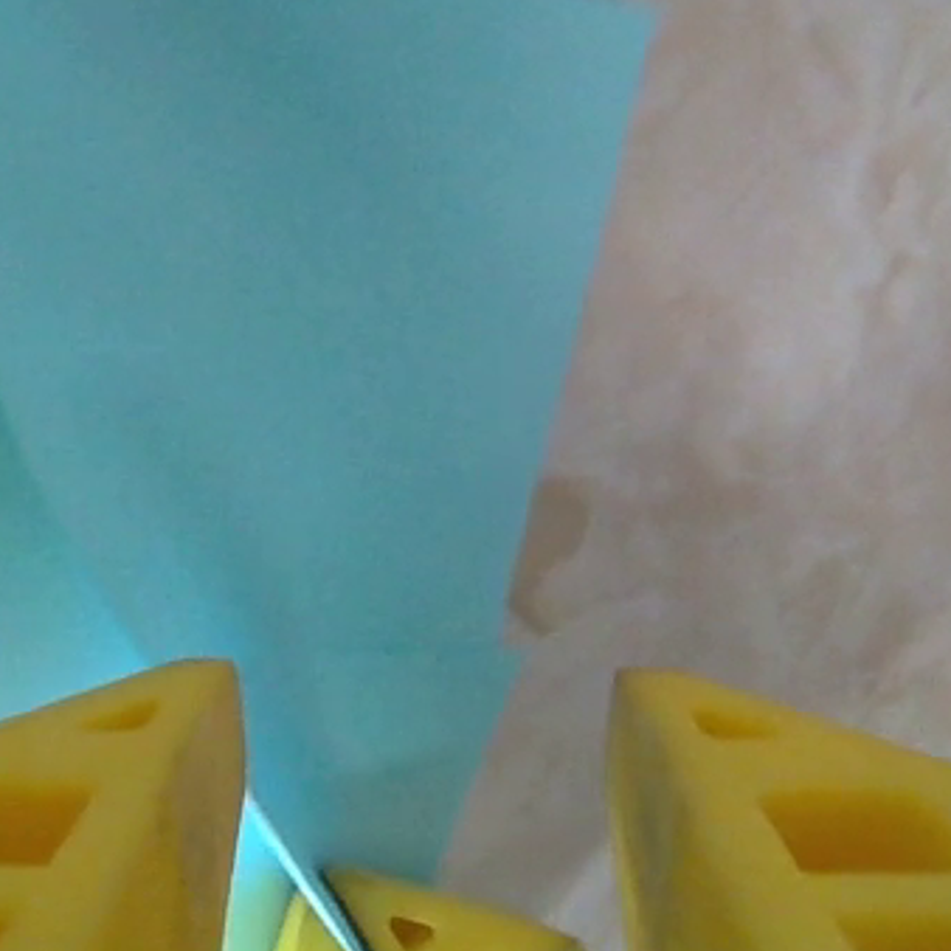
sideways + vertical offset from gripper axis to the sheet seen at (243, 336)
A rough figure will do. Shift it 23 mm to the left and 8 mm up.
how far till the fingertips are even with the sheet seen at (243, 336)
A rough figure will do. 56 mm along the approach axis.
